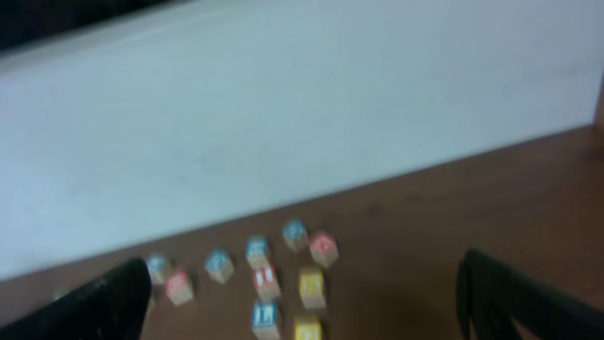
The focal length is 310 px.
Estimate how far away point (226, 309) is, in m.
0.444
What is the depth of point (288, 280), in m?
0.460
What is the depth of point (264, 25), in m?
0.445
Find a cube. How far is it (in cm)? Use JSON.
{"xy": [219, 264], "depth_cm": 47.9}
